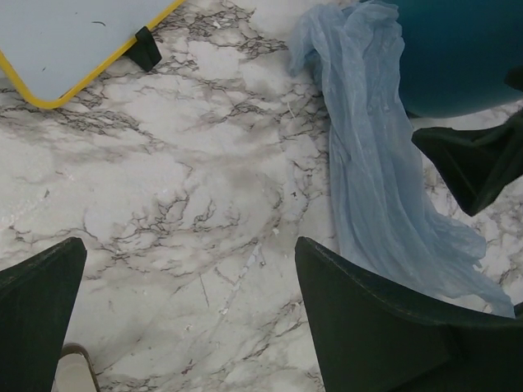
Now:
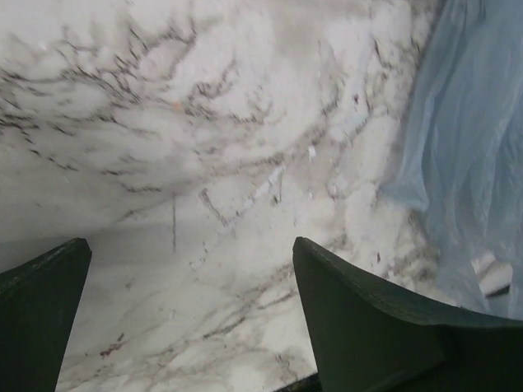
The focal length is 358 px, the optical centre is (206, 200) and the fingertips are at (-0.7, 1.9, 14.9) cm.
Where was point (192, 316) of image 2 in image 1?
[231, 345]
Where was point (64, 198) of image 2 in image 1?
[146, 286]
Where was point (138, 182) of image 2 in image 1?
[179, 271]
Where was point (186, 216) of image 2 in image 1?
[209, 284]
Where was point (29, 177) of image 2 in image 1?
[129, 279]
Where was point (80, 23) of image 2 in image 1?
[138, 209]
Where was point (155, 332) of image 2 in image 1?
[210, 357]
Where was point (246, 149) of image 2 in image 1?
[233, 240]
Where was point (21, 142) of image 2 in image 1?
[123, 264]
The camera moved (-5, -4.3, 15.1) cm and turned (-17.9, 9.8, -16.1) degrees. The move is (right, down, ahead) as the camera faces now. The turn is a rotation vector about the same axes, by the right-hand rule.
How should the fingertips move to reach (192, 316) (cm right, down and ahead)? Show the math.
Same point in image 1: (231, 345)
Lens distortion: small
Corrected for the turn = (231, 345) rotated by (17.9, -9.8, 16.1) degrees = (147, 221)
Disparity in y = 221 - 316 = -95 px
Pixels from centre = 221 - 200 = 21 px
Depth = (focal length * move down - pixels from centre * move ahead) / disparity = (358 * (-4.3) - 21 * 15.1) / (-95) = (-1539.4 - 317.1) / (-95) = -1856.5 / (-95) = 19.5 cm
Right of the camera = (x - centre x) * depth / focal length = (192 - 206) * 19.5 / 358 = -0.8 cm
Down from the camera = (y - centre y) * depth / focal length = (316 - 200) * 19.5 / 358 = 6.3 cm
Offset = (right, down, depth) - fingertips = (-0.8, 6.3, 19.5) - (-0.7, 1.9, 14.9) = (-0.1, 4.4, 4.6) cm
If I closed now, would that point be between the fingertips? no
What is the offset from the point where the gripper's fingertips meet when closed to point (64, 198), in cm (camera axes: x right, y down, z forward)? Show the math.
Same point in image 1: (146, 286)
Lens distortion: small
Corrected for the turn = (146, 286) rotated by (17.9, -9.8, 16.1) degrees = (76, 146)
Disparity in y = 146 - 198 = -52 px
Pixels from centre = 146 - 200 = -54 px
Depth = (focal length * move down - pixels from centre * move ahead) / disparity = (358 * (-4.3) - (-54) * 15.1) / (-52) = (-1539.4 - (-815.4)) / (-52) = -724 / (-52) = 13.9 cm
Right of the camera = (x - centre x) * depth / focal length = (64 - 206) * 13.9 / 358 = -5.5 cm
Down from the camera = (y - centre y) * depth / focal length = (198 - 200) * 13.9 / 358 = -0.1 cm
Offset = (right, down, depth) - fingertips = (-5.5, -0.1, 13.9) - (-0.7, 1.9, 14.9) = (-4.8, -2.0, -1.0) cm
If I closed now, would that point be between the fingertips? no
